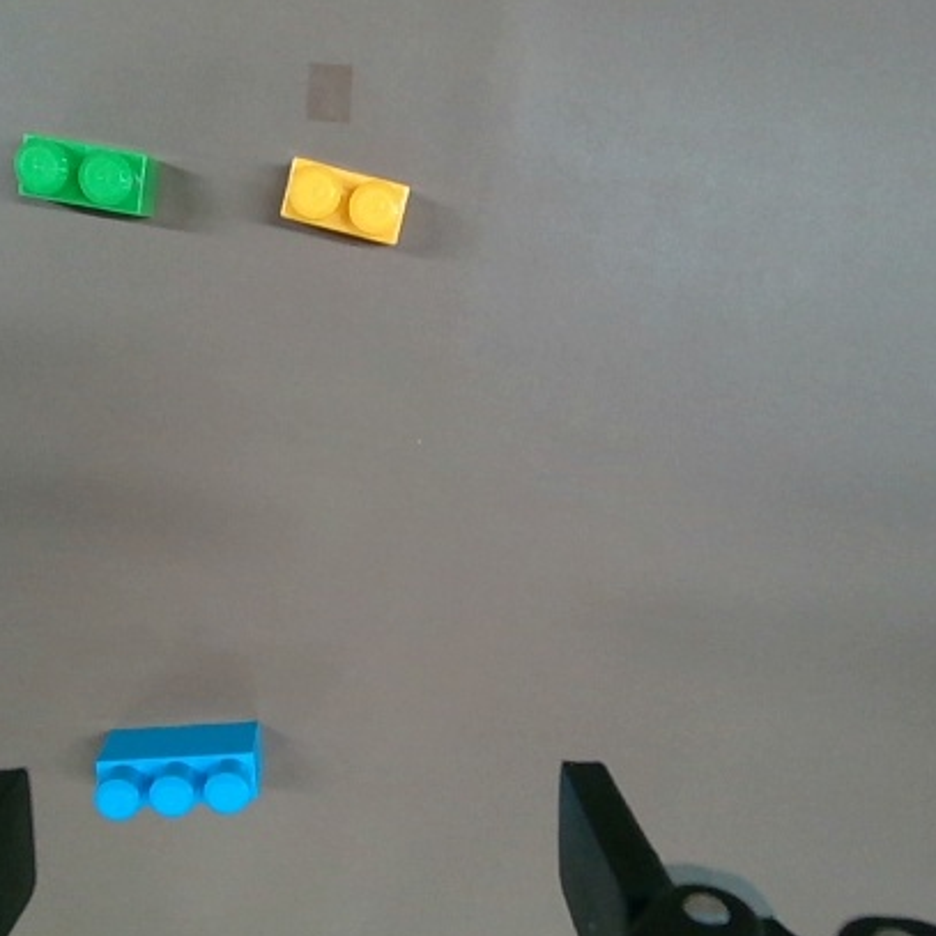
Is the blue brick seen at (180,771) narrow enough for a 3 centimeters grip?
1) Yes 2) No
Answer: 2
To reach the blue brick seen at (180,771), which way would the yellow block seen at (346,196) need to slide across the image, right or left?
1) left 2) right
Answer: 1
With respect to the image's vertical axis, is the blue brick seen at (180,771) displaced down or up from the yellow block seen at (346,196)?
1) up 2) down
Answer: 2
